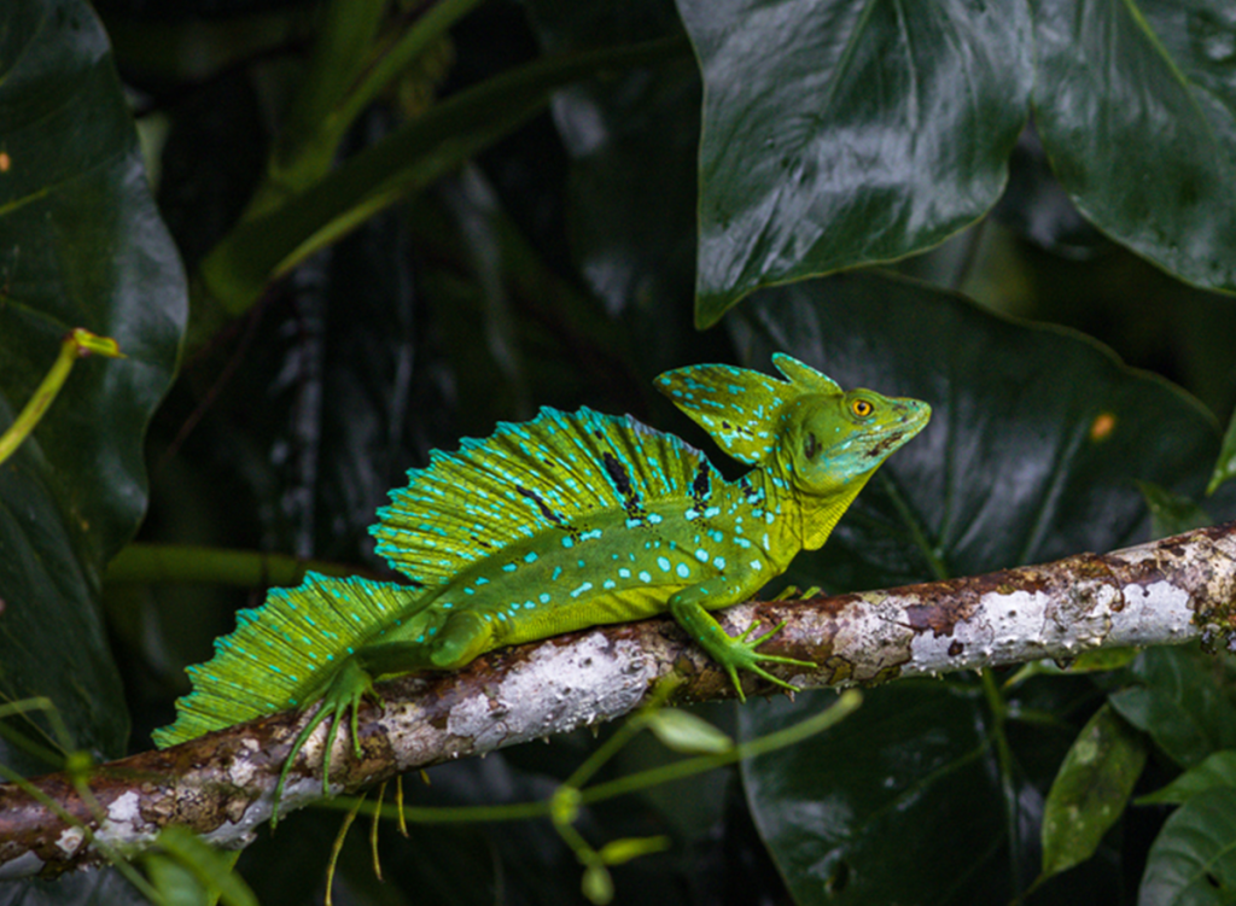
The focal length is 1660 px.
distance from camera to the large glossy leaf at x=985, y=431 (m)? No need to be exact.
0.65m
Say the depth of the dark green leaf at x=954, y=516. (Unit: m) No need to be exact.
0.65m
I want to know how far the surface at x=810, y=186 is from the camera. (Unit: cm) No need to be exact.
56cm
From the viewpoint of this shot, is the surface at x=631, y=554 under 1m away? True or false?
True
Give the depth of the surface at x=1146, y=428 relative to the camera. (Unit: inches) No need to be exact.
26in
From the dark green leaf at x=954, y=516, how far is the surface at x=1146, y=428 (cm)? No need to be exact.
8cm
